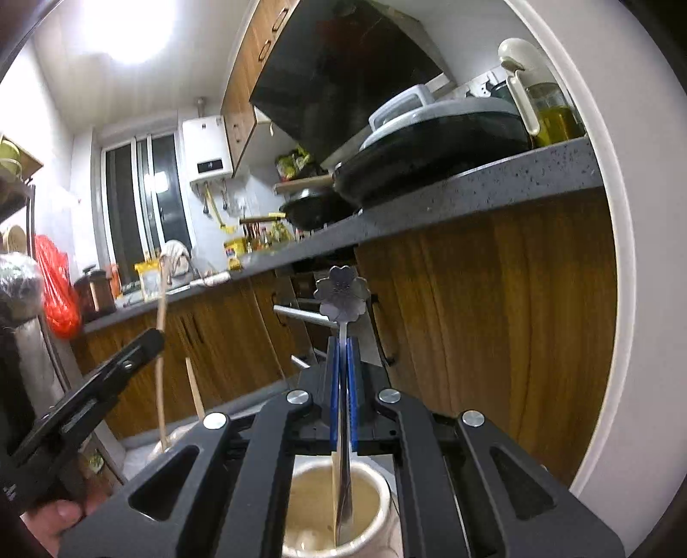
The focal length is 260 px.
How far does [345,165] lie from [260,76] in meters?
1.10

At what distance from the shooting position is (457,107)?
255 millimetres

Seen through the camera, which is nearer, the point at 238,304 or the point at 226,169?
the point at 238,304

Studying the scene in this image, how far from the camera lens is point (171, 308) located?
3.917 ft

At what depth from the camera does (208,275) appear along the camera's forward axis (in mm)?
1648

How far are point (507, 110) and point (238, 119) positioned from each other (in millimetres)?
1677

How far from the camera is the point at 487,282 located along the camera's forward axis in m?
0.28

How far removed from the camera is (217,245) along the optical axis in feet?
5.83

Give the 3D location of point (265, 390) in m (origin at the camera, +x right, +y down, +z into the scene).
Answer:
(-0.444, 0.651, 1.448)

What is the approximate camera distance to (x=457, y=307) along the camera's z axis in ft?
1.09

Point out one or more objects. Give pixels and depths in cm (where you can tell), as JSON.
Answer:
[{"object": "metal spoon", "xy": [342, 294], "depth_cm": 11.9}, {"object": "white ceramic cup", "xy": [380, 522]}]

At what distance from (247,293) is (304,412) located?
1.43 m

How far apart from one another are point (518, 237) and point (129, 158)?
257.0 cm

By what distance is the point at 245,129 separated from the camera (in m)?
1.32

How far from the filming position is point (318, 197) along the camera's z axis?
1035mm

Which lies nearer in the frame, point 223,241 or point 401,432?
point 401,432

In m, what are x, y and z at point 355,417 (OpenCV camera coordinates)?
(0.005, 0.041, 0.072)
